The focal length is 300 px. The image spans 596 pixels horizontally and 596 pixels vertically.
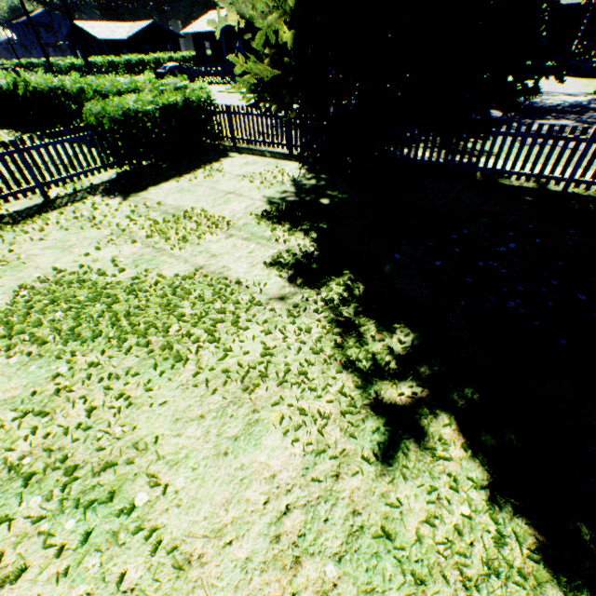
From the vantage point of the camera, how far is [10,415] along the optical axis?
119 inches

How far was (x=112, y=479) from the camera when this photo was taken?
258 cm

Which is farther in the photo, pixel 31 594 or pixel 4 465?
pixel 4 465

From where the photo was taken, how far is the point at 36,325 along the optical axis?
404 centimetres

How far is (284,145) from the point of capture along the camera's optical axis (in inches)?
395

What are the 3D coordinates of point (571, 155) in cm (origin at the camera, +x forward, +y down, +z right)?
(650, -310, 596)

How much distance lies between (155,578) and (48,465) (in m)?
1.48

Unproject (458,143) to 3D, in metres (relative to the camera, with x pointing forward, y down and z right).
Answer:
(7.39, -3.82, 3.98)

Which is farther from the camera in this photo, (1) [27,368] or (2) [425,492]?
(1) [27,368]

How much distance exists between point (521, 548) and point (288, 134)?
10536 mm

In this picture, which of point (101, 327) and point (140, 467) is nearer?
point (140, 467)

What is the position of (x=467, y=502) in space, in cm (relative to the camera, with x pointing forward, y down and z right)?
(234, 161, 134)

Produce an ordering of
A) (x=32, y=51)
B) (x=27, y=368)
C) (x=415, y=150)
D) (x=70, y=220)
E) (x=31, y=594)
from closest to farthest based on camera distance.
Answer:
(x=31, y=594), (x=27, y=368), (x=70, y=220), (x=415, y=150), (x=32, y=51)

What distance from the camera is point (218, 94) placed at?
933 inches

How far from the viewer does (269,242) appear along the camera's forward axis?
5.58 metres

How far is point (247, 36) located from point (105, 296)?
527 cm

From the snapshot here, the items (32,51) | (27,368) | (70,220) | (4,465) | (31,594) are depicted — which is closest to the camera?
(31,594)

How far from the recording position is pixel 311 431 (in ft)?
9.29

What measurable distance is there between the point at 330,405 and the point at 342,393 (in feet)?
0.59

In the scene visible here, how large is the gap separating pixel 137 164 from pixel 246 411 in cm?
857

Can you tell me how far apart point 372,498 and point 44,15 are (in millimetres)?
110389

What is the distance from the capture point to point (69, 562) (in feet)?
7.12

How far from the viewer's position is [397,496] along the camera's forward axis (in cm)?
237
